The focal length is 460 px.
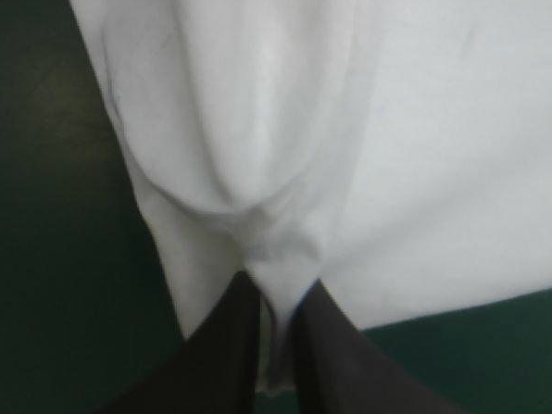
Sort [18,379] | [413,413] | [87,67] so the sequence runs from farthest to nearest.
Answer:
[18,379]
[87,67]
[413,413]

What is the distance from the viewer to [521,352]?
0.196 metres

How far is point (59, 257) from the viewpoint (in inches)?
6.60

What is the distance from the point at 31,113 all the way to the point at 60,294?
0.071 meters

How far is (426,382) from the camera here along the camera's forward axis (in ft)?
0.660

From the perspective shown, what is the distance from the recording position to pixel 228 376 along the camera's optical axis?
73mm

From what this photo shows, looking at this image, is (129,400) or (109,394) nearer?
(129,400)

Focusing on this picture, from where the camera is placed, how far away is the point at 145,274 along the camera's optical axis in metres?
0.172

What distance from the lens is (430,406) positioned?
0.211 feet

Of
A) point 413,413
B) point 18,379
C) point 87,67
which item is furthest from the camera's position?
point 18,379

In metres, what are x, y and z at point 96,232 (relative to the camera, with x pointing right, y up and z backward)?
(-0.063, -0.009, -0.163)

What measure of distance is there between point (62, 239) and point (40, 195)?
0.018m

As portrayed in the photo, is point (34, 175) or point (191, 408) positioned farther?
point (34, 175)

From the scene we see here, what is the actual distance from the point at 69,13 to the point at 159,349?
12.8 cm

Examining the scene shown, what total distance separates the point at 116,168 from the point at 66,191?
0.019 metres

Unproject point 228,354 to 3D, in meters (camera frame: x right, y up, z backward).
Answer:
(-0.008, -0.025, -0.080)

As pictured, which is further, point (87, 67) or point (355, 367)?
point (87, 67)

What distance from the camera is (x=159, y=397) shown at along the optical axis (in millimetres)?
66

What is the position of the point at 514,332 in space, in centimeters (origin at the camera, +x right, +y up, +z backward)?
(9.7, -5.1, -19.1)

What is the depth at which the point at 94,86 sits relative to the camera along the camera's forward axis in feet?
0.460

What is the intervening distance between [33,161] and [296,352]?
4.18 inches

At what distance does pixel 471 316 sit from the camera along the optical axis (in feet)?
0.611

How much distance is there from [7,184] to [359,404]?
0.139m
